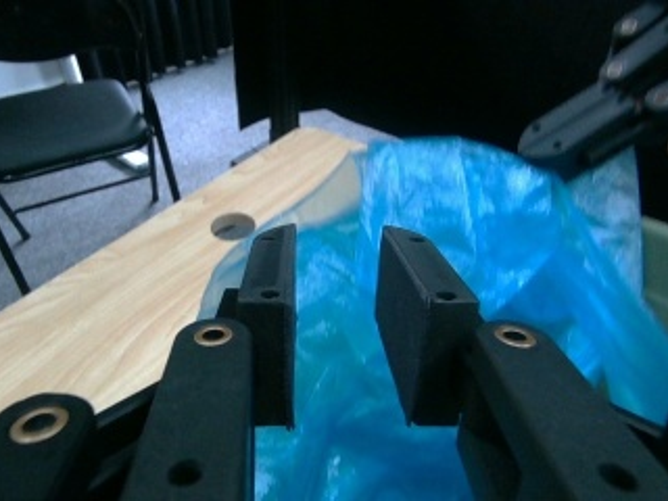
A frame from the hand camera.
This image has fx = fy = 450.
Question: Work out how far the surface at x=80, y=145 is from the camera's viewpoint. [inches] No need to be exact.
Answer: 37 inches

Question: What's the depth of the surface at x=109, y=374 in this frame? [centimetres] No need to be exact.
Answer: 35 centimetres

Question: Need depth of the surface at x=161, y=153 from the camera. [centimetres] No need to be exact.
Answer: 108 centimetres

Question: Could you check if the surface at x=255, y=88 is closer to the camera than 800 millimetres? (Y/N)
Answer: N

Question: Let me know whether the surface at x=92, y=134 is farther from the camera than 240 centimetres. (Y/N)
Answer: N

